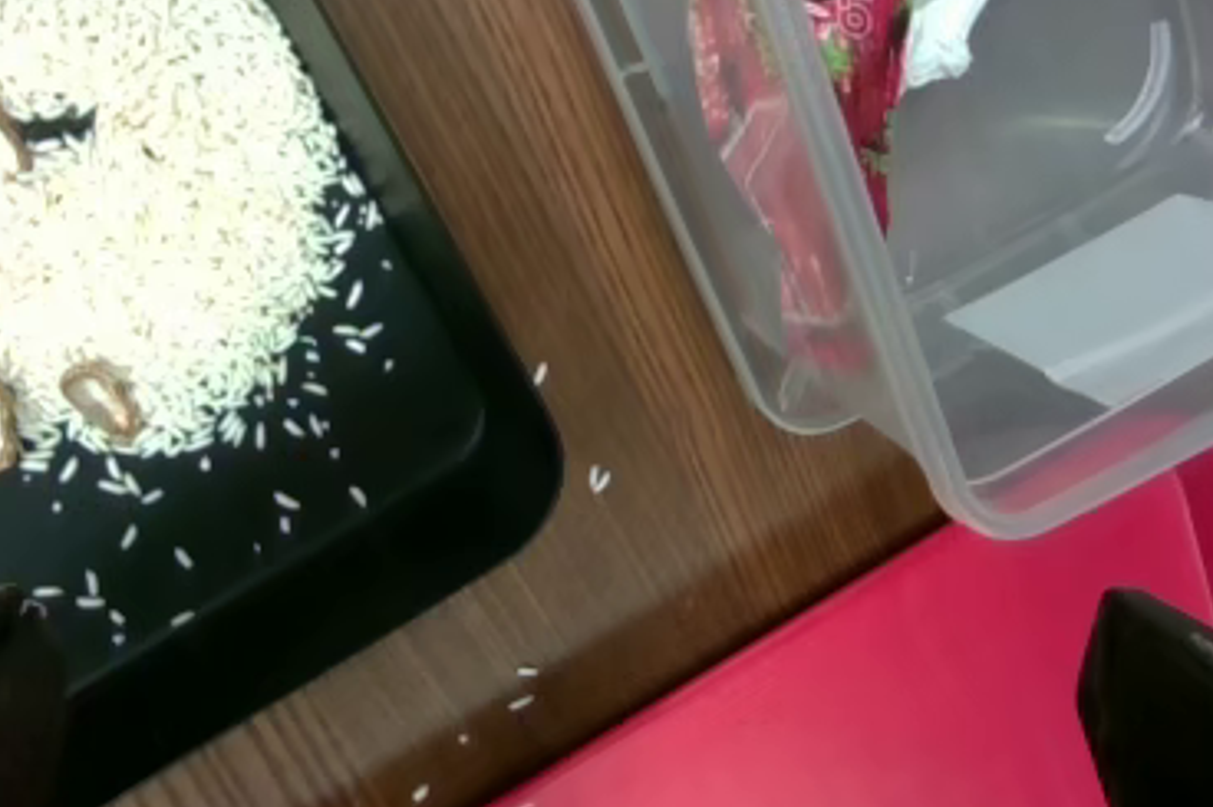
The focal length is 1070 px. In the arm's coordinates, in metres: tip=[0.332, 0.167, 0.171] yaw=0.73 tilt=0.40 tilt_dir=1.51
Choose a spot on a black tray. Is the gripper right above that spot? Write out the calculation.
Black tray: pixel (443, 439)
Going straight down, the gripper lands at: (360, 276)
Gap right in the picture ≈ 0.020 m
Gap up in the picture ≈ -0.045 m
Picture right, in the arm's axes = (cos(yaw), sin(yaw)) = (cos(0.73), sin(0.73)) = (0.745, 0.667)
Picture up, in the arm's axes = (-sin(yaw), cos(yaw)) = (-0.667, 0.745)
Move = gap right × picture right + gap up × picture up = 0.020 × (0.745, 0.667) + (-0.045) × (-0.667, 0.745) = (0.045, -0.020) m
Goal = tip + move = (0.332, 0.167) + (0.045, -0.020) = (0.377, 0.147) m
Distance to move = √(0.045² + (-0.020)²) = 0.049 m
Lined up (within 0.02 m)? 0.049 ≥ 0.02, so no
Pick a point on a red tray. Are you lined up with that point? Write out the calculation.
Red tray: pixel (875, 736)
Going straight down, the gripper lands at: (360, 276)
Gap right in the picture ≈ 0.160 m
Gap up in the picture ≈ -0.160 m
Picture right, in the arm's axes = (cos(yaw), sin(yaw)) = (cos(0.73), sin(0.73)) = (0.745, 0.667)
Picture up, in the arm's axes = (-sin(yaw), cos(yaw)) = (-0.667, 0.745)
Move = gap right × picture right + gap up × picture up = 0.160 × (0.745, 0.667) + (-0.160) × (-0.667, 0.745) = (0.226, -0.012) m
Goal = tip + move = (0.332, 0.167) + (0.226, -0.012) = (0.558, 0.155) m
Distance to move = √(0.226² + (-0.012)²) = 0.226 m
Lined up (within 0.02 m)? 0.226 ≥ 0.02, so no
